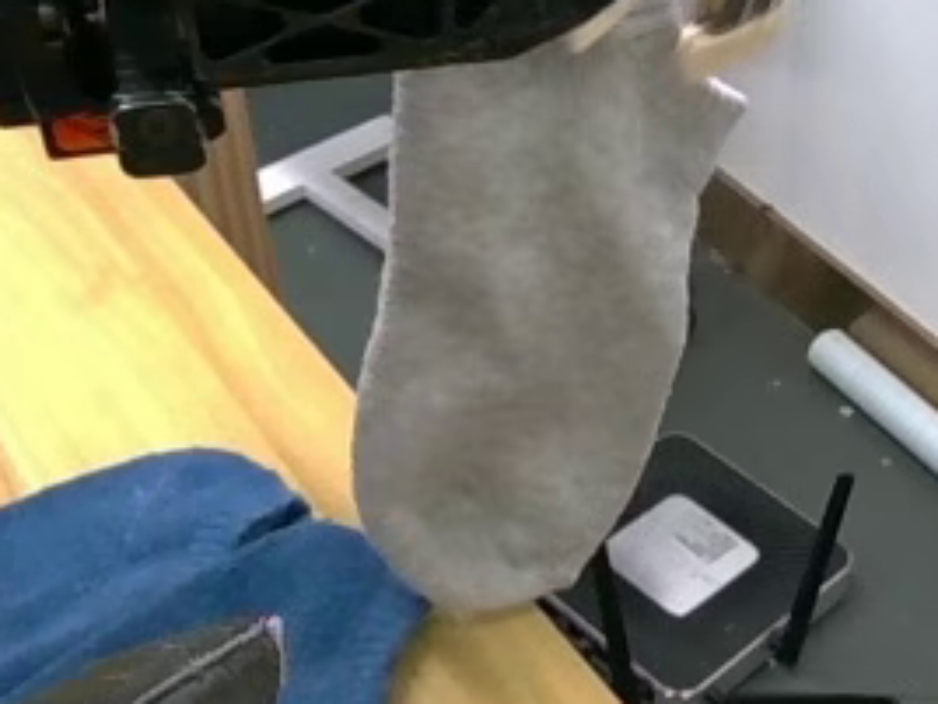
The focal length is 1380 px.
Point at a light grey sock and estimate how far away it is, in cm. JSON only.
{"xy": [551, 169], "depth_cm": 28.4}
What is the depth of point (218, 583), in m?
0.390
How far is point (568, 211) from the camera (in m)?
0.294
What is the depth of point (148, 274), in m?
0.502
